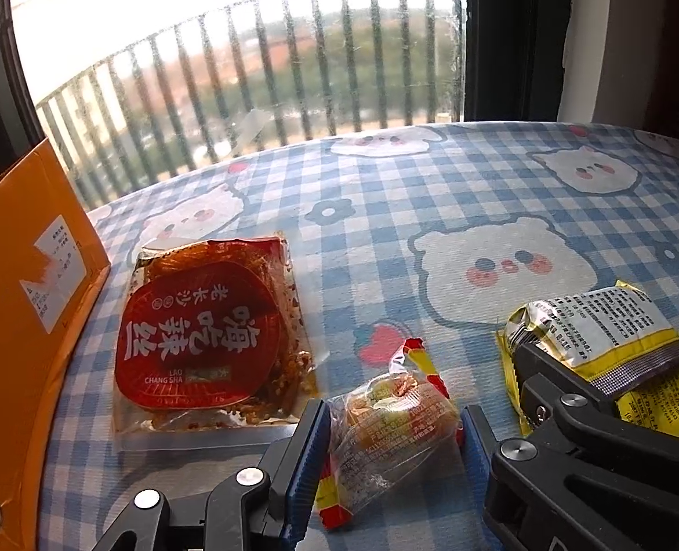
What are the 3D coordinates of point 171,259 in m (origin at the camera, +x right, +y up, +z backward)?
(-0.084, 0.010, -0.165)

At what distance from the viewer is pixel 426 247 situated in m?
0.190

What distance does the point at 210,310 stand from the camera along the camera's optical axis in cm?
14.8

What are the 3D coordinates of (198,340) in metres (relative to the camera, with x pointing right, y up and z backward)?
(-0.061, -0.026, -0.142)

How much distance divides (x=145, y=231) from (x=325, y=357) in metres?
0.209

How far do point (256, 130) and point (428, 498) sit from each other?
1.745ft

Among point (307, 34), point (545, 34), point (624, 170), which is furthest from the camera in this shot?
point (307, 34)

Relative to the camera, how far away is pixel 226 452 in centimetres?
12.4

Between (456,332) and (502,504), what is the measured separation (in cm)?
9.8

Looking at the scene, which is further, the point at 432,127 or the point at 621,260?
the point at 432,127

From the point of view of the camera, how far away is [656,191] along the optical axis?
0.666 feet

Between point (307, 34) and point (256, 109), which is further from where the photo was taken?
point (256, 109)

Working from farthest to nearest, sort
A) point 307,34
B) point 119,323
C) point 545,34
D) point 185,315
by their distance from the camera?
point 307,34
point 545,34
point 119,323
point 185,315

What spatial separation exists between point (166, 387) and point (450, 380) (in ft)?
0.386

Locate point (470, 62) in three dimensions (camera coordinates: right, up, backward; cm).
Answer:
(17.4, 31.9, -42.9)

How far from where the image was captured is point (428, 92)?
1.585 feet

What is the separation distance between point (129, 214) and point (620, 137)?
50.6cm

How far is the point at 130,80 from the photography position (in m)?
0.421

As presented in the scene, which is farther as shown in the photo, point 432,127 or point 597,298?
point 432,127

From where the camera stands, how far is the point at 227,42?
1.350 ft

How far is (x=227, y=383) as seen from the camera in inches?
5.36

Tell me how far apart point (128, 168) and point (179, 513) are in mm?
615

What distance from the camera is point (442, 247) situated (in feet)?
0.615
